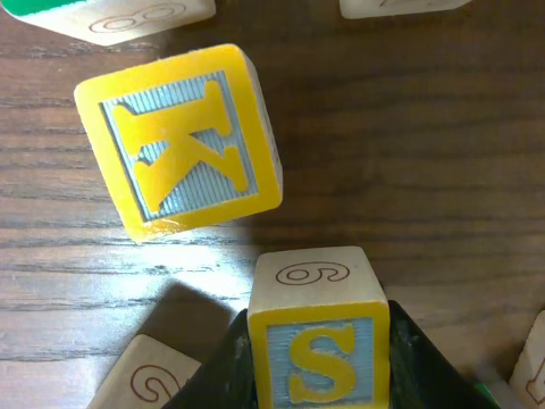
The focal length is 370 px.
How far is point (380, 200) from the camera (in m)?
0.103
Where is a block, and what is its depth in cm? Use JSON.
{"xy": [174, 115], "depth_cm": 6.4}
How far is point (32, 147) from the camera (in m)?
0.092
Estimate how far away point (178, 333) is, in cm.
10.9
